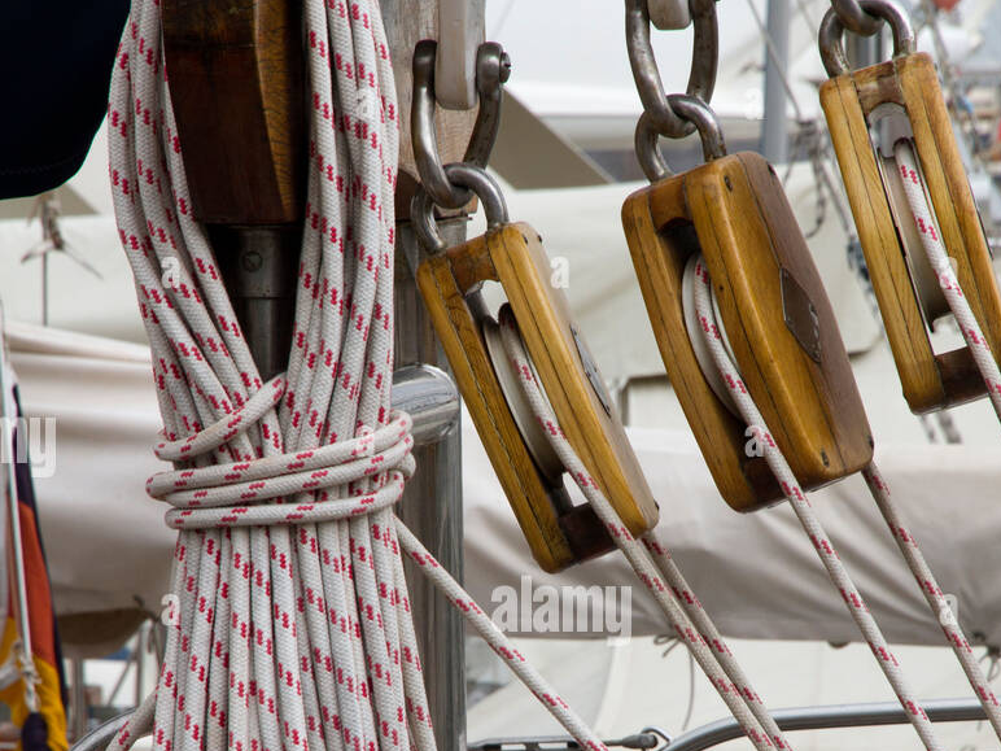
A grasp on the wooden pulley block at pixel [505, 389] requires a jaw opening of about 7 centimetres.
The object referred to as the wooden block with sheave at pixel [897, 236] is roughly 17 centimetres long.
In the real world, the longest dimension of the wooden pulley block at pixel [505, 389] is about 21 centimetres.
